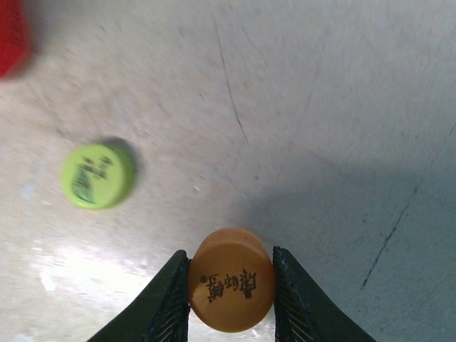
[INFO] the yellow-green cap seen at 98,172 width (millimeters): 31
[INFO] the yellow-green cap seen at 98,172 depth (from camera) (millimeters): 120
